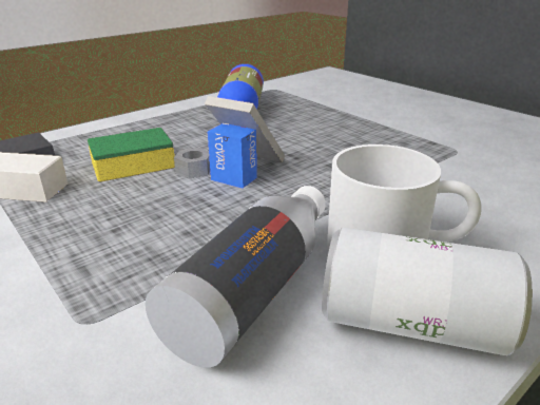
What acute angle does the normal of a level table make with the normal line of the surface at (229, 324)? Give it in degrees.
72

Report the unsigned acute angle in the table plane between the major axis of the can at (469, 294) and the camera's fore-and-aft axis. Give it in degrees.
74

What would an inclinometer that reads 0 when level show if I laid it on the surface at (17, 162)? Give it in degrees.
0

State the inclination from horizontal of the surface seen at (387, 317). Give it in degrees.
86

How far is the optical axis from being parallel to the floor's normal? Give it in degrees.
60

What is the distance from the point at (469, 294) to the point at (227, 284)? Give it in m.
0.15

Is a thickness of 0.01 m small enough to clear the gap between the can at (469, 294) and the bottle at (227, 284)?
yes

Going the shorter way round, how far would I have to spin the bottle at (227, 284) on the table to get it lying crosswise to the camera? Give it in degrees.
60

